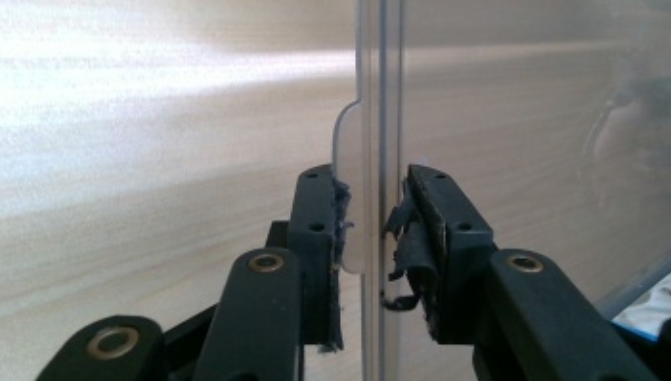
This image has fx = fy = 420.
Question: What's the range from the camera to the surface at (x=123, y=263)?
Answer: From the viewpoint of this photo, the surface at (x=123, y=263) is 4.8 in away.

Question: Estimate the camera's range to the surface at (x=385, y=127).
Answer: The camera is separated from the surface at (x=385, y=127) by 3.9 in.

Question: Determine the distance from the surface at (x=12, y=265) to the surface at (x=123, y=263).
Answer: A straight line from the surface at (x=12, y=265) to the surface at (x=123, y=263) would be 1.0 in long.

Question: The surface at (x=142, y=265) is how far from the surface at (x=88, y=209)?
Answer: The real-world distance between the surface at (x=88, y=209) and the surface at (x=142, y=265) is approximately 0.9 in.

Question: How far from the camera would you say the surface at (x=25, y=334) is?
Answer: The camera is separated from the surface at (x=25, y=334) by 4.3 in.

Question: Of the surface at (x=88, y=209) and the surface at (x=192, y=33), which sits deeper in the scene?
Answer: Between the surface at (x=88, y=209) and the surface at (x=192, y=33), the object deeper in the scene is the surface at (x=192, y=33).

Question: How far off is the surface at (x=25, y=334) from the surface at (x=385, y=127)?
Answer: Between the surface at (x=385, y=127) and the surface at (x=25, y=334), the distance is 4.2 in.

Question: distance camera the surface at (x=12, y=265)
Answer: From where the picture was taken, the surface at (x=12, y=265) is about 4.3 in away.

